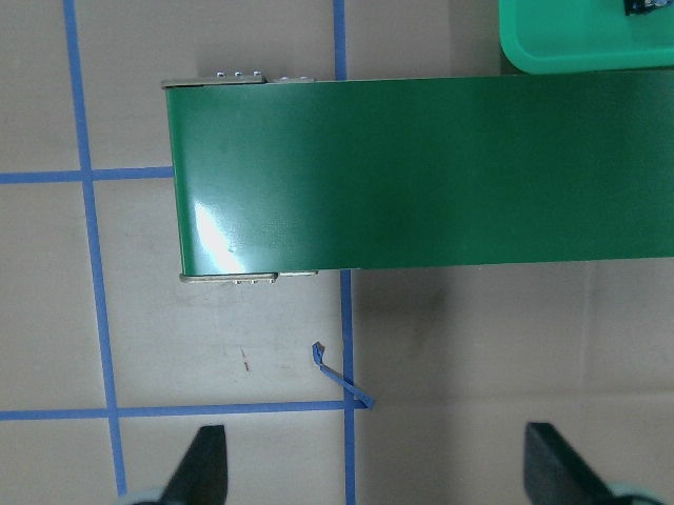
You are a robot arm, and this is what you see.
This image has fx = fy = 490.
The point at (632, 409) appears at a camera distance of 0.503 m.
The distance from the camera to the point at (520, 380) is 0.495 m.
The vector from the point at (588, 321) to the point at (47, 68) has a length of 0.565 m.
From where the picture was taken, the point at (18, 71) is about 0.438 m away.
The distance between the camera and the point at (588, 321) comes out to 0.486 m.
Taking depth into account, the point at (632, 409) and the point at (421, 350) are 0.231 m apart.
